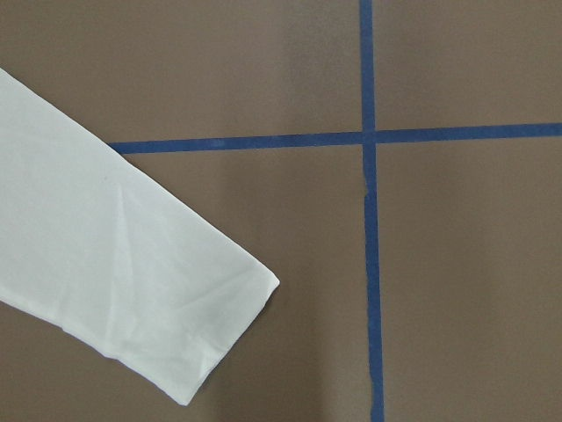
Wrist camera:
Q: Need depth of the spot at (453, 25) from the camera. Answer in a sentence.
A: Its depth is about 31.7 cm.
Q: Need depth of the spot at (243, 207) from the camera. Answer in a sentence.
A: Its depth is about 32.6 cm.
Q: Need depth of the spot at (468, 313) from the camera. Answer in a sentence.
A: Its depth is about 30.0 cm.
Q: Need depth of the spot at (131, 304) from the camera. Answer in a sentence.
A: Its depth is about 32.7 cm.
